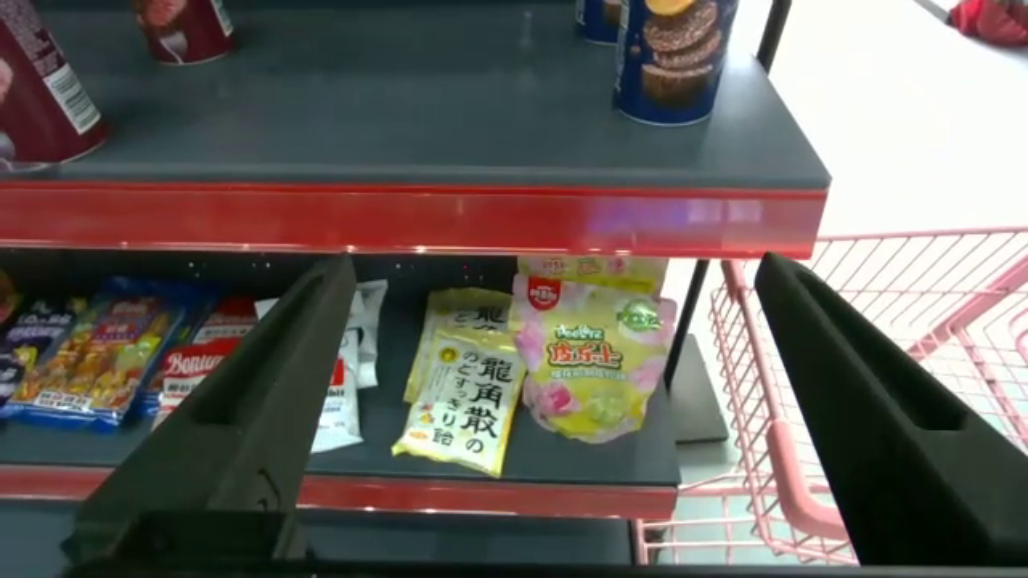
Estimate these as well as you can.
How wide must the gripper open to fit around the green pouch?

15.2cm.

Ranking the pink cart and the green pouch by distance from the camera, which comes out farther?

The green pouch.

